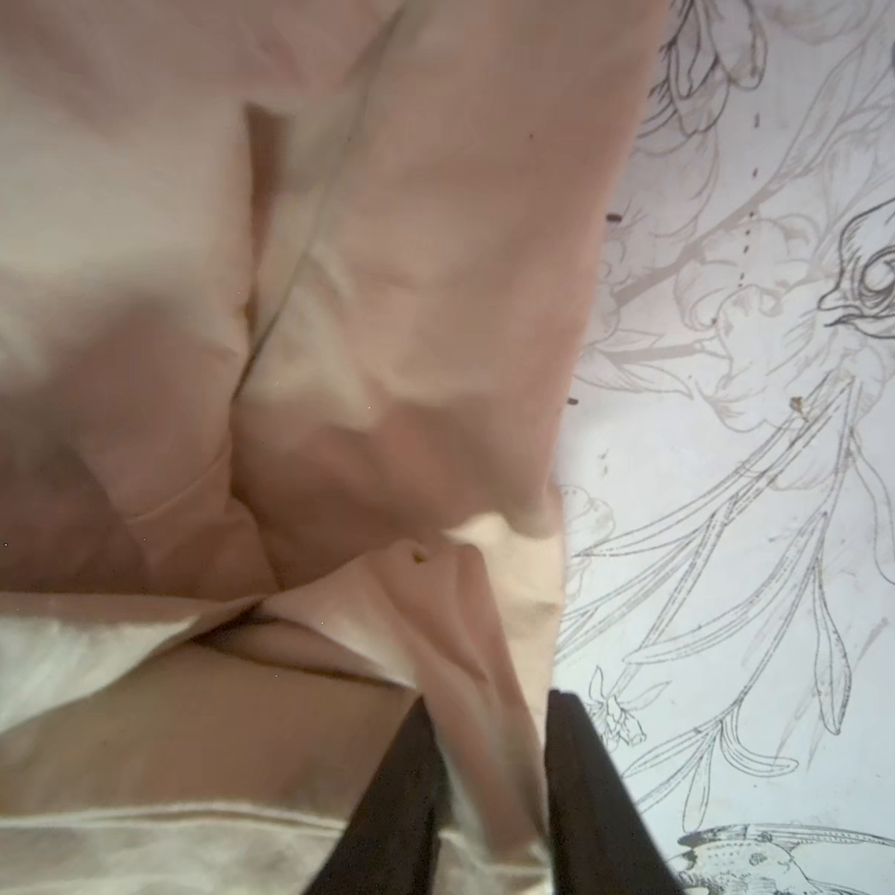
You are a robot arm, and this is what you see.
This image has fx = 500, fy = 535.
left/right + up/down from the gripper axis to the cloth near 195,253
0.060m left and 0.074m up
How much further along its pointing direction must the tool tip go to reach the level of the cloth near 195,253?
approx. 0.039m
